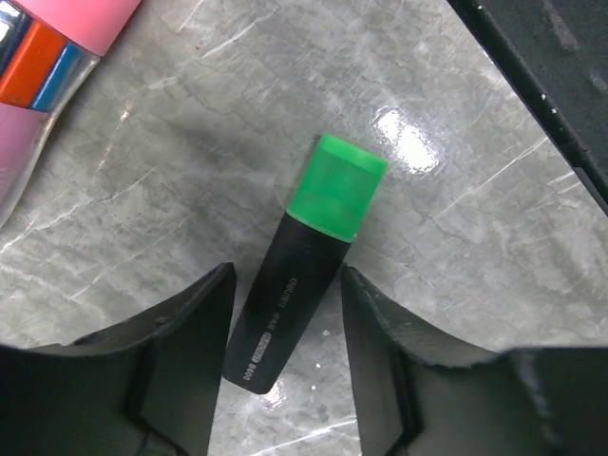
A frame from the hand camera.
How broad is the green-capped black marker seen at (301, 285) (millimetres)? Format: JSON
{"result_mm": 27}
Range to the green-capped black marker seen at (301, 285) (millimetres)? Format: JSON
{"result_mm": 136}
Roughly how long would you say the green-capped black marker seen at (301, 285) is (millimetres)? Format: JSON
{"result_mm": 101}
